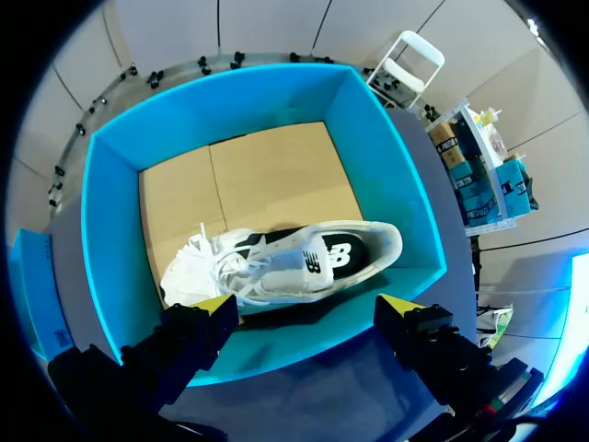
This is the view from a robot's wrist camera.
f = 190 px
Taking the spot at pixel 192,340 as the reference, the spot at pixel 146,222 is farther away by 17 centimetres.
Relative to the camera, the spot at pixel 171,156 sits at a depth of 25 centimetres.
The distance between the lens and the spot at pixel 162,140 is 20 centimetres.
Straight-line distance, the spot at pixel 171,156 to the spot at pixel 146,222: 12 centimetres.
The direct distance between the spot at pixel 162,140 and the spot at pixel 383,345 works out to 50 centimetres.
